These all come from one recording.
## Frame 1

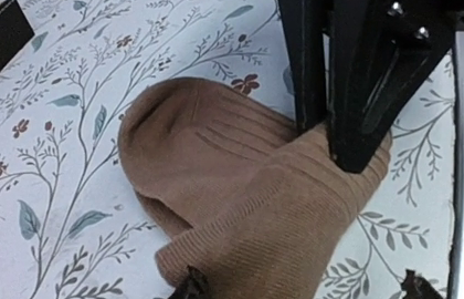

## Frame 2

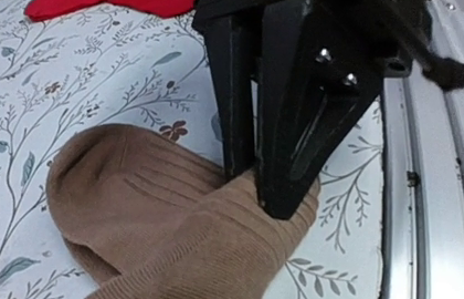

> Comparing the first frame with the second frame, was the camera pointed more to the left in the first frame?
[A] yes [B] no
A
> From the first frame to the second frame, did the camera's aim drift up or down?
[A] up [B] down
A
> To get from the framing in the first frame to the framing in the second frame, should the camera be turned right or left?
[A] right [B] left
A
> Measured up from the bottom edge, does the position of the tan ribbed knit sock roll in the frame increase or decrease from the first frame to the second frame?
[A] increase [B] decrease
B
